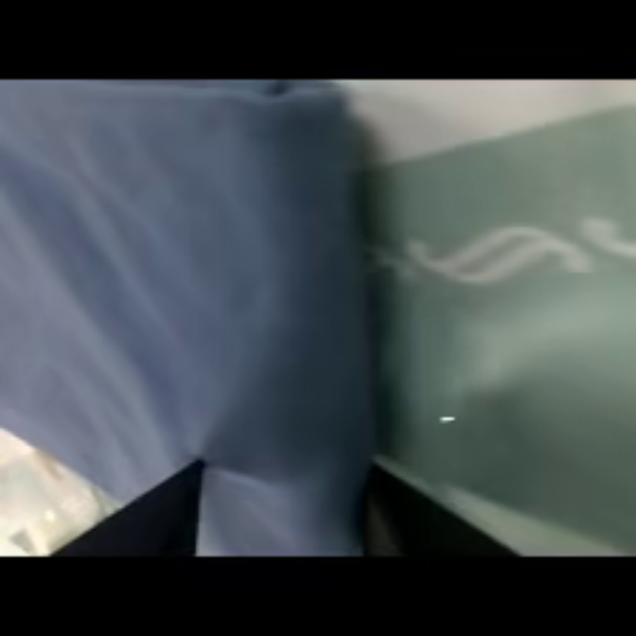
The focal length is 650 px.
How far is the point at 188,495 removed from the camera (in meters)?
0.170

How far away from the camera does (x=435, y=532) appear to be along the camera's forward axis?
142mm

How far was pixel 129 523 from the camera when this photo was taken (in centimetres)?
14.5
